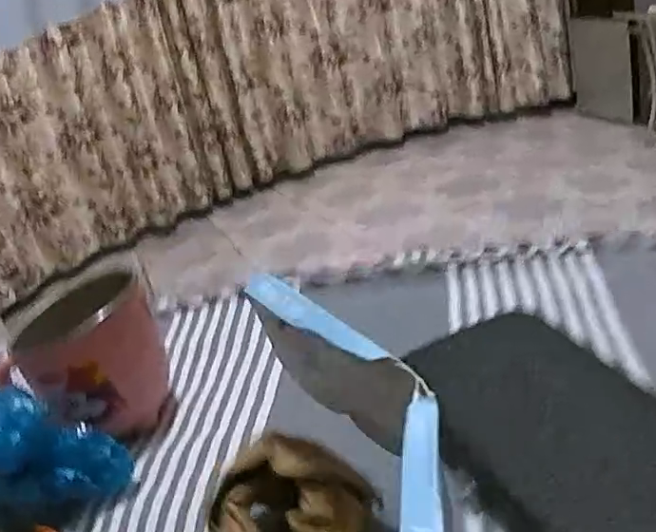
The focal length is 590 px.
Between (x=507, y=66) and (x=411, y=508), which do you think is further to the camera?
(x=507, y=66)

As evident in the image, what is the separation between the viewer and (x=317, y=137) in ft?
8.210

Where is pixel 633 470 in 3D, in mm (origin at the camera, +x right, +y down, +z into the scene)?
(101, 65, 167)

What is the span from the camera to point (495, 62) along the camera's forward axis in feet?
8.596

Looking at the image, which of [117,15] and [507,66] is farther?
[507,66]

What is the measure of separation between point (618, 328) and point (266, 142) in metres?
2.266

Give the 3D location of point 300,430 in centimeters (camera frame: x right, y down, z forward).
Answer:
(-1.3, 7.3, 25.5)

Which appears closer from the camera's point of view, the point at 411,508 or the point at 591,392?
the point at 411,508

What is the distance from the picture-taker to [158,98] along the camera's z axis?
2169 millimetres

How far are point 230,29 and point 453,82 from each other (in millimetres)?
1041

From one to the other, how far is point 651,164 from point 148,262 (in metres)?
1.827

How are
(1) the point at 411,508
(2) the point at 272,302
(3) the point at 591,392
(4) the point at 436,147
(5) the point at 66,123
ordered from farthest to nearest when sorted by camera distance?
(4) the point at 436,147, (5) the point at 66,123, (3) the point at 591,392, (2) the point at 272,302, (1) the point at 411,508

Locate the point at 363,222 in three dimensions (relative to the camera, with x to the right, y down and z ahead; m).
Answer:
(0.110, -0.138, 1.861)

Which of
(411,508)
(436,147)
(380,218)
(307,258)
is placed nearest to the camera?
(411,508)

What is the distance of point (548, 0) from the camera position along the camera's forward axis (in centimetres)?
254.6

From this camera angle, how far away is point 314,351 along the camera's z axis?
0.171 m

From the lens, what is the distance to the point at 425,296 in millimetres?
331

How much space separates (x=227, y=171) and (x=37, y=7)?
106.8cm

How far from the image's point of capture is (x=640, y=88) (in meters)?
2.295

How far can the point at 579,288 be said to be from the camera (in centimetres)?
30.0

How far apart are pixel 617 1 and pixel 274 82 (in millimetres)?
1527

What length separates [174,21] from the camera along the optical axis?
81.89 inches

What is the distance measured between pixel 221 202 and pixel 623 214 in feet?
5.309
